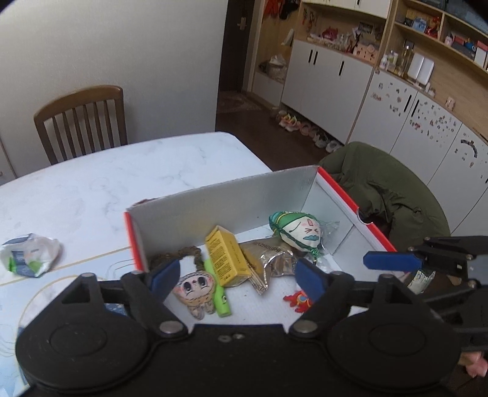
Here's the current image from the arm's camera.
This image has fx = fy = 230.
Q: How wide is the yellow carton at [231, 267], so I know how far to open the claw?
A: 41 millimetres.
